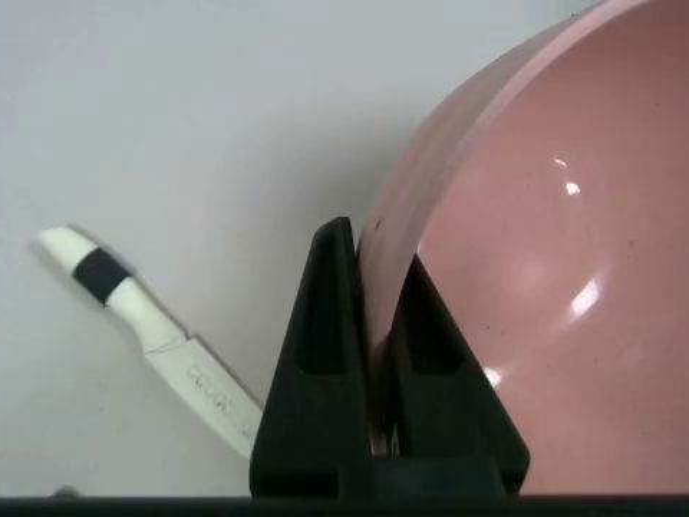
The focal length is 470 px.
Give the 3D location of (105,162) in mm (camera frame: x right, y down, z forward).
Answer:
(-165, -66, 319)

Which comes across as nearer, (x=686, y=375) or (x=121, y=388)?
(x=686, y=375)

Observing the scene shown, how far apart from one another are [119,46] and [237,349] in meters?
0.250

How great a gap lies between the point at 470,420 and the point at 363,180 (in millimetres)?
291

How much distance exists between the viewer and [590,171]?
5.91 inches

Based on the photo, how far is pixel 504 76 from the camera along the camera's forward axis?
8.4cm

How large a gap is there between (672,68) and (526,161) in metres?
0.041

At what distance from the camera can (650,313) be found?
160mm

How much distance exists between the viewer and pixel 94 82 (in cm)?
33.9

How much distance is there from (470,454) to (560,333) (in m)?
0.117

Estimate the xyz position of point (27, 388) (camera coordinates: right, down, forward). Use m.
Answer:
(-0.184, 0.075, 0.264)

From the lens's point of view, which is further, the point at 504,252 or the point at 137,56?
the point at 137,56

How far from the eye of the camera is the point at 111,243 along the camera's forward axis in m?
0.300

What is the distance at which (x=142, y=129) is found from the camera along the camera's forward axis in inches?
13.09

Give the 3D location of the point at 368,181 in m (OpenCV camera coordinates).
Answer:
(0.017, -0.057, 0.349)

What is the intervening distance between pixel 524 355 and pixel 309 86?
0.282 meters

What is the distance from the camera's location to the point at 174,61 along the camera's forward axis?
35.7cm

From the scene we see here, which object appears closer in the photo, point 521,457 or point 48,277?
point 521,457

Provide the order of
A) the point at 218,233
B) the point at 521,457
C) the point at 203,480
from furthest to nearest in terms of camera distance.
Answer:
the point at 218,233 → the point at 203,480 → the point at 521,457

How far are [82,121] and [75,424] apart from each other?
0.674ft

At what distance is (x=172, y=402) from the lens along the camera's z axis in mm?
274

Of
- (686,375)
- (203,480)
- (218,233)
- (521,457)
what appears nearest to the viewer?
(521,457)

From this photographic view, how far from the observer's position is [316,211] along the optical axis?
0.331 meters
